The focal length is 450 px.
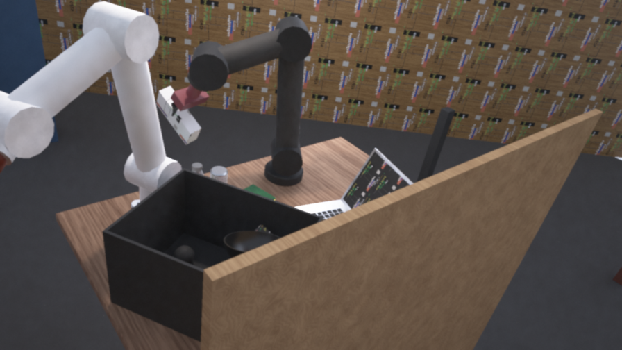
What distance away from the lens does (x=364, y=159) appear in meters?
1.85

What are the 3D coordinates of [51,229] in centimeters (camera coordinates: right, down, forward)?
(-140.1, 29.4, 243.0)

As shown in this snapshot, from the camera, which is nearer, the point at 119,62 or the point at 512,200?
the point at 119,62

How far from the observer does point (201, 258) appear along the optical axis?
4.049ft

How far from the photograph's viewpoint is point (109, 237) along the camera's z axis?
3.140 ft

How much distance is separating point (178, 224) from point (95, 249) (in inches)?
8.69

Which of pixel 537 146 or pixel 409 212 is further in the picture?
pixel 537 146

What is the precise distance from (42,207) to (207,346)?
2440mm

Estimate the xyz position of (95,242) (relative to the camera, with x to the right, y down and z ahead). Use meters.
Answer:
(-0.587, 0.184, 1.227)

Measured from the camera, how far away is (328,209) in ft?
4.93

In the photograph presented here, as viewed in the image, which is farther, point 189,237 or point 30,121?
point 189,237

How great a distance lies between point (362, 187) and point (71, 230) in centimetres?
87.5

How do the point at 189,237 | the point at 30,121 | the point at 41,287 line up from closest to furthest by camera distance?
the point at 30,121
the point at 189,237
the point at 41,287

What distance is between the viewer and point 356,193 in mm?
1507

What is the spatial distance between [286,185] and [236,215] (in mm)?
408

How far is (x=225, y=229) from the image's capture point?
124.5 centimetres

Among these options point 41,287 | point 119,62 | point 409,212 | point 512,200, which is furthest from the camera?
point 41,287

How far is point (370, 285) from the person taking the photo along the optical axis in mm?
782

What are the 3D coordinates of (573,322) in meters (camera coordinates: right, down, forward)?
(1.424, 0.802, 2.450)

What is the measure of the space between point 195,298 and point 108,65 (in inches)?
20.33

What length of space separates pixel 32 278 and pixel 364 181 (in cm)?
169.8

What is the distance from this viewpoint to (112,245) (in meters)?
0.97

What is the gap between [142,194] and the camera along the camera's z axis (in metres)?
1.24
